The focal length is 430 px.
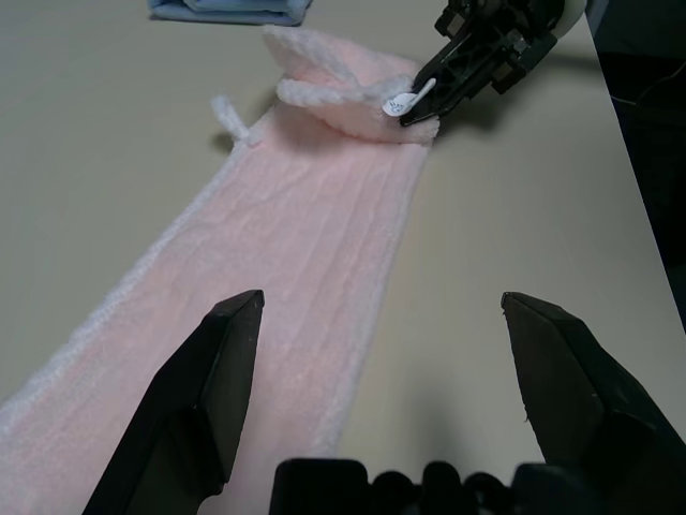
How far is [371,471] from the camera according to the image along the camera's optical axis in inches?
5.94

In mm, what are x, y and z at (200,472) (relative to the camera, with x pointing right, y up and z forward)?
(-27, -40, 80)

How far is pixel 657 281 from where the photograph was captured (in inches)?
8.14

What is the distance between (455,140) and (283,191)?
0.409 feet

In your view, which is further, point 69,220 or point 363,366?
point 69,220

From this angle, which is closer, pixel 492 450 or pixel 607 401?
pixel 607 401

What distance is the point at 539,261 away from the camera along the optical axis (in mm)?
216

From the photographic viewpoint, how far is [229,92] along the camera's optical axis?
0.335 meters

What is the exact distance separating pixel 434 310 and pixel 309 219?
3.38 inches

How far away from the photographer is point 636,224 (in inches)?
9.18

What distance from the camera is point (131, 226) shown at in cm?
23.4

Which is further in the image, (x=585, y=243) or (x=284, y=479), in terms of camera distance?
(x=585, y=243)

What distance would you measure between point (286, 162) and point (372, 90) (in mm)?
70

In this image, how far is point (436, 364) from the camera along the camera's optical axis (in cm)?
17.8

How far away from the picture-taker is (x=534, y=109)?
1.030ft

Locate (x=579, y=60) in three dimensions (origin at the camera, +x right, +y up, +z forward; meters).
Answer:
(0.208, 0.179, 0.369)

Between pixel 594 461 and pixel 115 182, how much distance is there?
27.5 centimetres

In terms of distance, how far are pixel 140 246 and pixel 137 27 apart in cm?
33.0

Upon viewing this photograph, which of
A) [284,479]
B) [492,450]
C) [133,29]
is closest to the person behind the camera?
[284,479]

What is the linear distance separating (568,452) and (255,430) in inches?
4.43

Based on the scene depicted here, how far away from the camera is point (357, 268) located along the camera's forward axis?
211mm

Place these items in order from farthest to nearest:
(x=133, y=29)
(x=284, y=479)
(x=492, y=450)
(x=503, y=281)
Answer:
(x=133, y=29), (x=503, y=281), (x=492, y=450), (x=284, y=479)

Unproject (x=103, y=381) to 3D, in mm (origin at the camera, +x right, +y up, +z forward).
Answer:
(-99, -49, 173)
